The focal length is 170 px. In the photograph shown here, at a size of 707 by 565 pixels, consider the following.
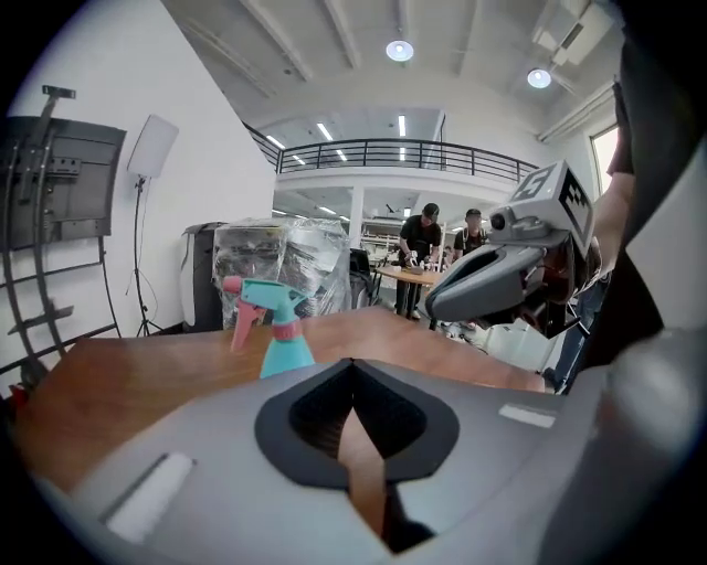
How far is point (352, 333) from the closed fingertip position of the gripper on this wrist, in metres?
0.343

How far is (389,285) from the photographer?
3998mm

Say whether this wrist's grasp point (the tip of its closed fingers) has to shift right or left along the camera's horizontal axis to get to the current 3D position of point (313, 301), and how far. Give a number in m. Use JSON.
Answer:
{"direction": "left", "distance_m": 0.166}

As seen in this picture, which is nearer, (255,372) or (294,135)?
(255,372)

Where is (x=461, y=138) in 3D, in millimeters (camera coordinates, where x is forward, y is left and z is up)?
(2994, -2697, 3474)

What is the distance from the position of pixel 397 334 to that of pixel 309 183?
444.7 cm

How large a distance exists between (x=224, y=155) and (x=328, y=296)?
194.3 centimetres

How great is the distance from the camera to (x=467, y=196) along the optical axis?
3.142 meters

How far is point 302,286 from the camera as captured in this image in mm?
608

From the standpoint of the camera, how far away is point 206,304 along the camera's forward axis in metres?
0.970

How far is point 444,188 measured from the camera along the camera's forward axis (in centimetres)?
322.0

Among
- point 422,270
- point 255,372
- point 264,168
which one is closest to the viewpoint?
point 255,372

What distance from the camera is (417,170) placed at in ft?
10.687

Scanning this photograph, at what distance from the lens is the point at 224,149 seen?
1.239 m

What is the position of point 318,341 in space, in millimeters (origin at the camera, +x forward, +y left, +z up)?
(384, 83, -156)

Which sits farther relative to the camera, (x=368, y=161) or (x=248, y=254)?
(x=368, y=161)

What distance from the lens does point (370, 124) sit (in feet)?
12.211

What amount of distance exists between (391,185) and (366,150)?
123.9 centimetres

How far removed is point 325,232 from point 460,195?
156.07 inches

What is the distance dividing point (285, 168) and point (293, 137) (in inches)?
40.63

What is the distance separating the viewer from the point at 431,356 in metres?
0.355

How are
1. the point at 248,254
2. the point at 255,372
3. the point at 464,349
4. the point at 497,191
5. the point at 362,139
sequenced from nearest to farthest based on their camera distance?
the point at 255,372, the point at 464,349, the point at 248,254, the point at 497,191, the point at 362,139

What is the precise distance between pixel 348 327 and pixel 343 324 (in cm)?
1.9

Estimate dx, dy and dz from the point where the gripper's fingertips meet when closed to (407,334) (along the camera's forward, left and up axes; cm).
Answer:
(34.4, -14.8, -11.4)

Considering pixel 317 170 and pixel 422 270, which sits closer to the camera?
pixel 422 270

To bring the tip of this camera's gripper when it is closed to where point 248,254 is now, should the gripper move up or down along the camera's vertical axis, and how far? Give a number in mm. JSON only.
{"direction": "up", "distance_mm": 134}

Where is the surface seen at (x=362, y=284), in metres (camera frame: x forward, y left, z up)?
(1.522, -0.090, -0.064)
